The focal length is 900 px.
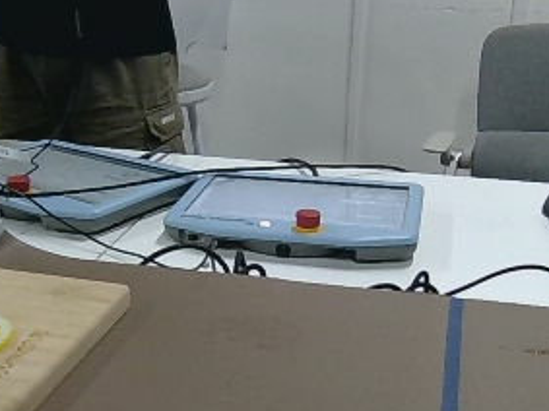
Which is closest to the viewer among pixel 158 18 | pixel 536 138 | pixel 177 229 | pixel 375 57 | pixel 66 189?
pixel 177 229

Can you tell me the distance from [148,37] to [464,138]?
45.19 inches

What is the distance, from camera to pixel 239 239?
1.014 m

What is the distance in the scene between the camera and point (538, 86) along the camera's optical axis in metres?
2.083

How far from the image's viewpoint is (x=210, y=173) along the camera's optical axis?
121.1 cm

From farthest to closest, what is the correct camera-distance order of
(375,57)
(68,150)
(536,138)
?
(375,57), (536,138), (68,150)

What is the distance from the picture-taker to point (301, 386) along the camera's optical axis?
0.544 m

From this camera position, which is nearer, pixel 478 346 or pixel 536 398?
pixel 536 398

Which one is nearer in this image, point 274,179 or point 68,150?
point 274,179

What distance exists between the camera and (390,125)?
8.458 feet

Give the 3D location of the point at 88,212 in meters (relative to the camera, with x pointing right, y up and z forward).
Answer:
(-0.219, -0.008, 1.059)

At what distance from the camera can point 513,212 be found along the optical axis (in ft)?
3.892

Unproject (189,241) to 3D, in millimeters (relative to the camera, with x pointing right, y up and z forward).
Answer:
(-99, -42, 1039)

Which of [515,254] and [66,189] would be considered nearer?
[515,254]

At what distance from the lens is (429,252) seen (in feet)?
3.411

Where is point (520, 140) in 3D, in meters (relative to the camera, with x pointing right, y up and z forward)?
(0.575, 0.151, 2.108)

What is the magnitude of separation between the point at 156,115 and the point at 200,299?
1135 millimetres

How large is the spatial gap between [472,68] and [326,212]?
154.1 centimetres

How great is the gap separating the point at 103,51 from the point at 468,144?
1.238 m

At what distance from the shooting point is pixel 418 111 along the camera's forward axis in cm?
255.1

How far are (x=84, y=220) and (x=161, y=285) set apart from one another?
0.396 m

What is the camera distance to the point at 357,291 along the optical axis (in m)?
0.684

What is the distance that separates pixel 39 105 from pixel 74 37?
158 mm
